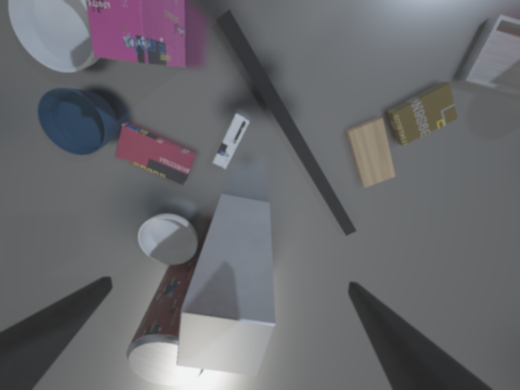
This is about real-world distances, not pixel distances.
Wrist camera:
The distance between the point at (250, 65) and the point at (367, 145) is 0.132 m.
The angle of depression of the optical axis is 64°.
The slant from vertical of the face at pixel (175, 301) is 0°.
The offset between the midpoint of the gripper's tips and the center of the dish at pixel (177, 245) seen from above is 0.135 m.
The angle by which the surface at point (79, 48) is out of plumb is 90°.
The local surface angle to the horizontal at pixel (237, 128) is 0°.
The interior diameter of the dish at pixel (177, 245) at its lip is 0.062 m.
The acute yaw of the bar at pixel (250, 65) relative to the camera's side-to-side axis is 57°.
